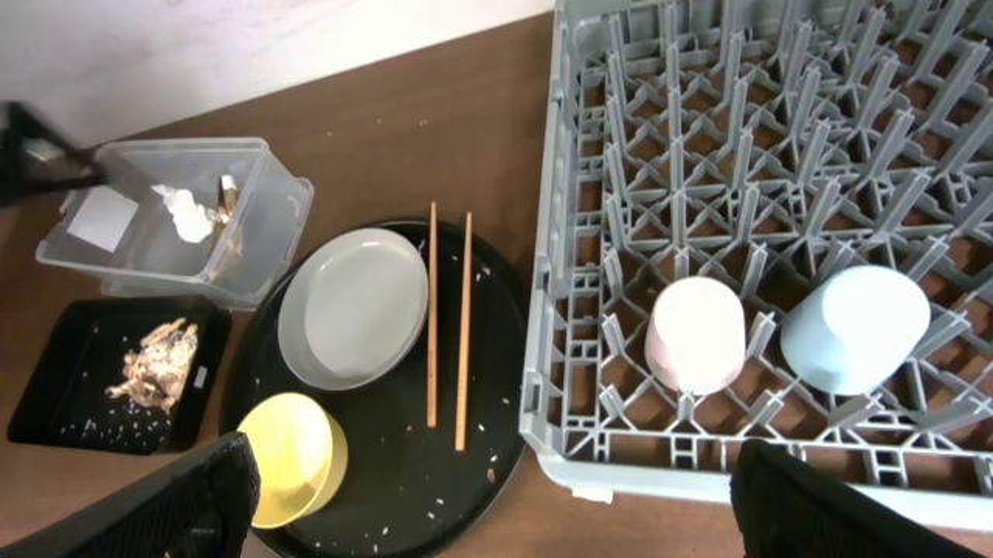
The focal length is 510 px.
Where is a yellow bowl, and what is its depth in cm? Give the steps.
Position in the image: (295, 434)
Endpoints: (286, 394), (303, 516)
Apparent span = √((303 − 286)² + (516 − 394)²) = 123 px
Real span ≈ 11.3 cm
Distance = focal length × real span / apparent span = 510 × 11.3 / 123 = 46.9 cm
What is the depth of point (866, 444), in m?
0.356
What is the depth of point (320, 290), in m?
0.592
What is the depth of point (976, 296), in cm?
37.6
